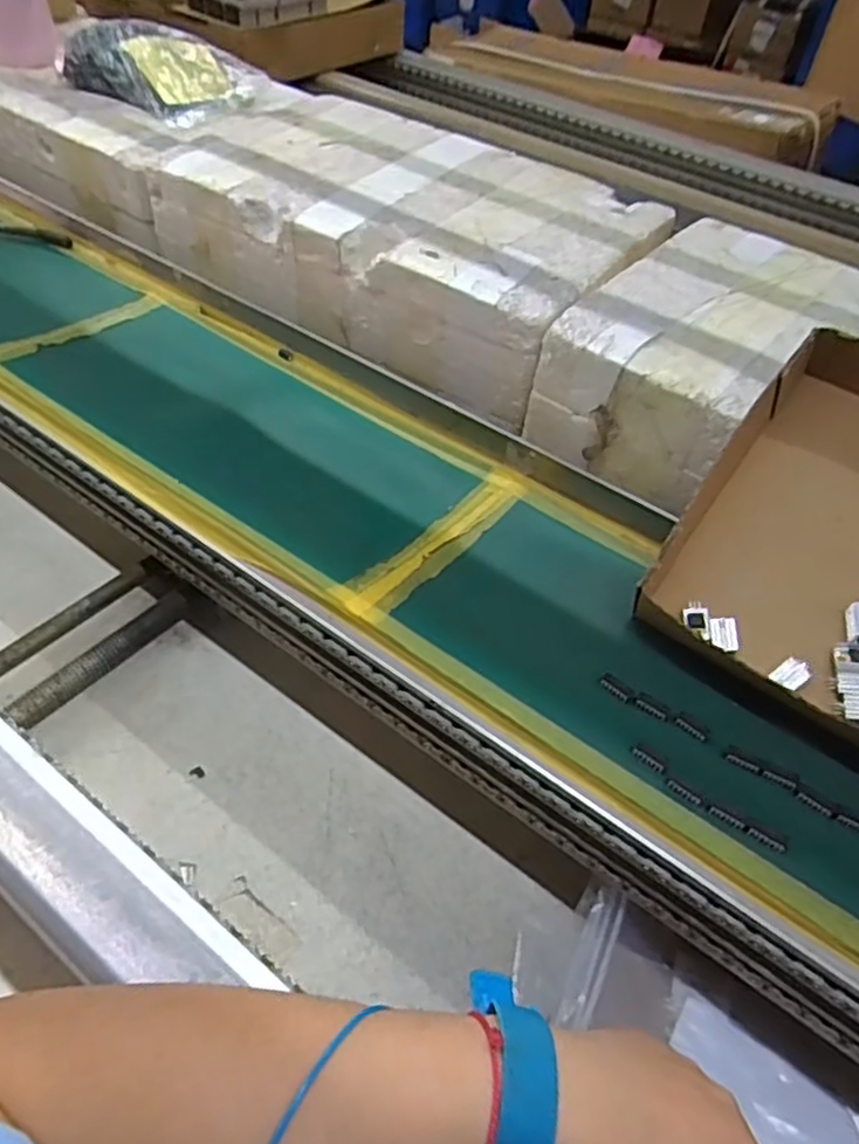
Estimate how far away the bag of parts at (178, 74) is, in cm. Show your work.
Edge pixels: (64, 37), (252, 99)
True span ≈ 23.3 cm
Apparent span = √((252 − 64)² + (99 − 37)²) = 198 px
Focal length ≈ 770 px
Distance from the camera = focal length × true span / apparent span = 770 × 23.3 / 198 = 90.6 cm
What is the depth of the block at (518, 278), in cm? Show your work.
Edge pixels: (557, 169), (436, 395)
True span ≈ 25.1 cm
Apparent span = √((557 − 436)² + (395 − 169)²) = 256 px
Distance from the camera = focal length × true span / apparent span = 770 × 25.1 / 256 = 75.5 cm
